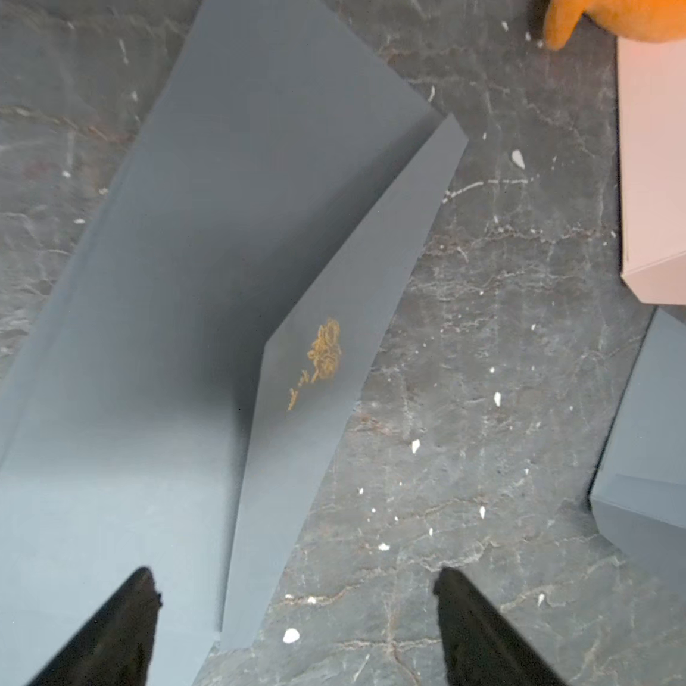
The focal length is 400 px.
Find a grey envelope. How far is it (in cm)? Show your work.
Position in the image: (157, 340)
Opposite edges: (36, 326), (322, 481)
Apparent span = sqrt((322 - 36)^2 + (481 - 326)^2) = 325 px
True span ≈ 11.6 cm
Depth = focal length * true span / apparent span = 400 * 11.6 / 325 = 14.3 cm
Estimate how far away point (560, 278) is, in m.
0.203
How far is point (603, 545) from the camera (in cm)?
25.1
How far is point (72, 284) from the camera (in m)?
0.128
